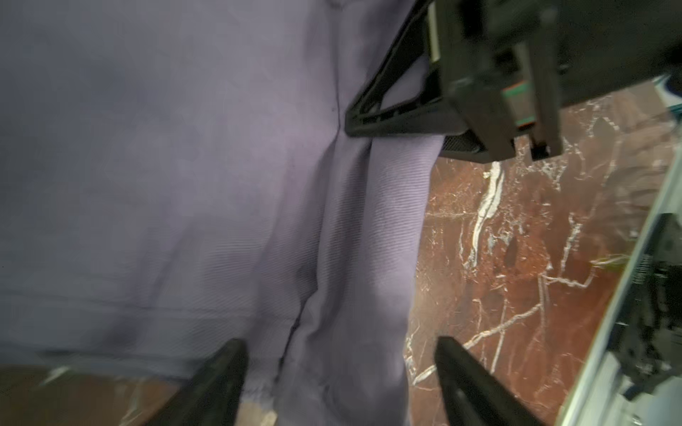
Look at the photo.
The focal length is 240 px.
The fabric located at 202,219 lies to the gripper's left.
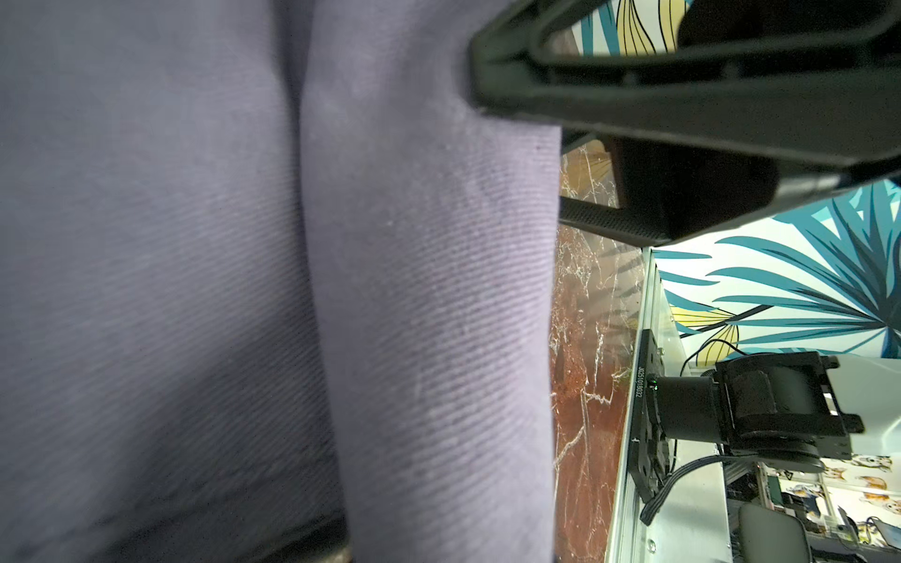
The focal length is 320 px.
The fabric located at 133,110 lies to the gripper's left.
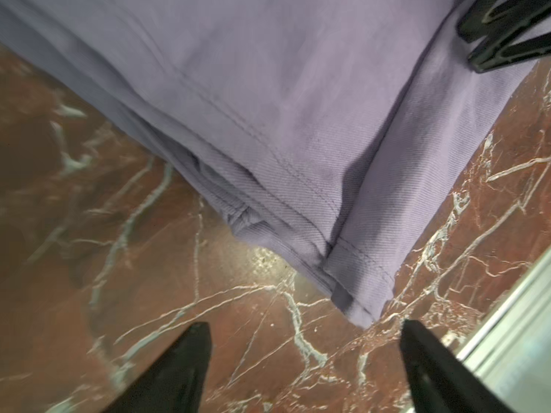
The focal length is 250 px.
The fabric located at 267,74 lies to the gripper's left.
